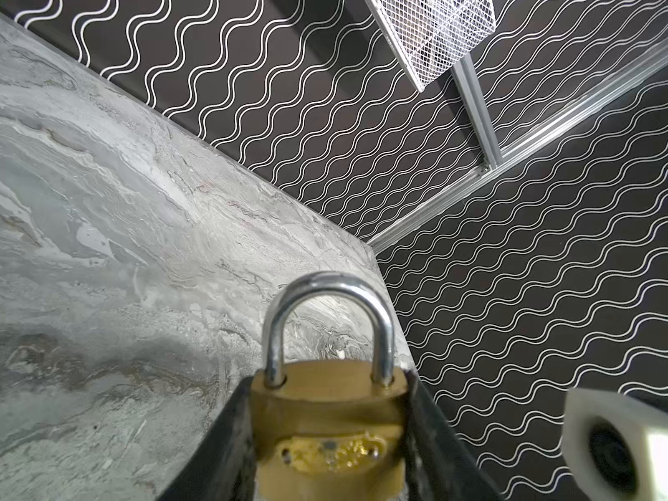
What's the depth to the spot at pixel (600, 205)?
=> 58.7 centimetres
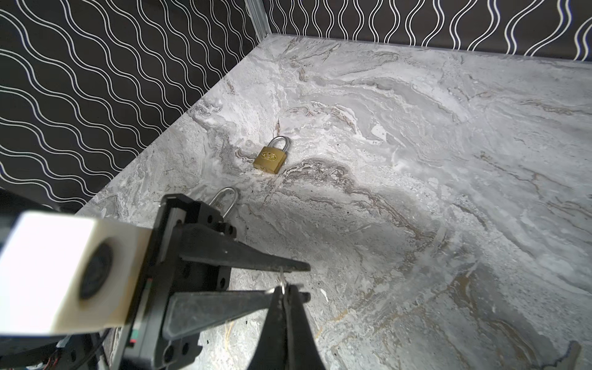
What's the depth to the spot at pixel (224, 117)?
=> 48.8 centimetres
